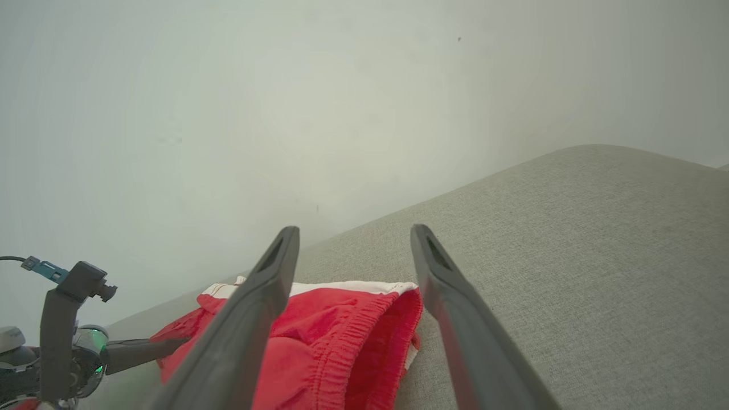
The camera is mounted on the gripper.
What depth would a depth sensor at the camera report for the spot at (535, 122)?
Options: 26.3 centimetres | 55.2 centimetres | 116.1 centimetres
55.2 centimetres
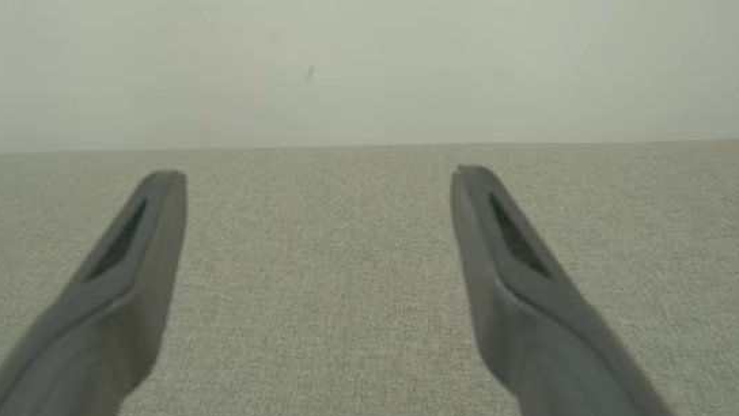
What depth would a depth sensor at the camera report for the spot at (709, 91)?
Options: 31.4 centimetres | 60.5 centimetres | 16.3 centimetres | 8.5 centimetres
60.5 centimetres
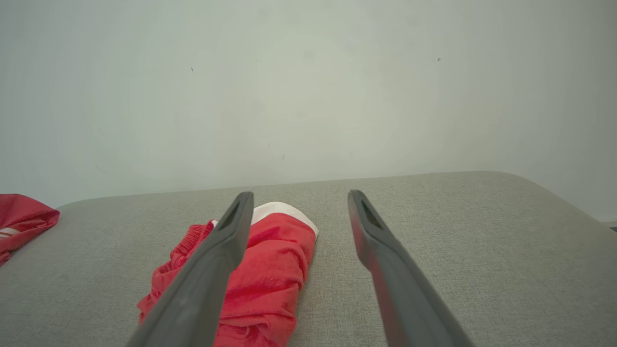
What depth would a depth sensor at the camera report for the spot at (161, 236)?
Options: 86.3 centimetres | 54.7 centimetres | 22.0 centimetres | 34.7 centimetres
34.7 centimetres
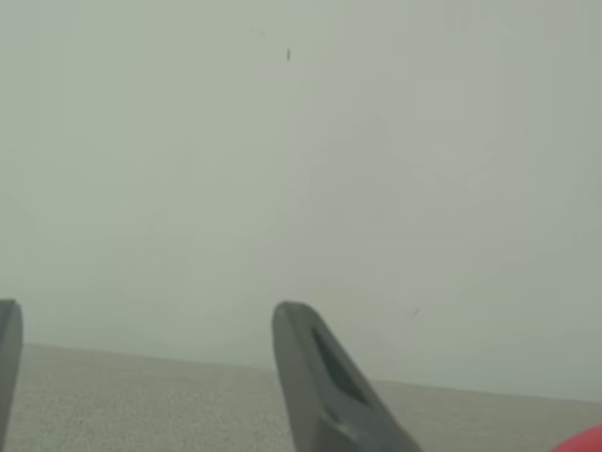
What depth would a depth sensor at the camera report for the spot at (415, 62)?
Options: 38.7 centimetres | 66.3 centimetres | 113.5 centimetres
66.3 centimetres
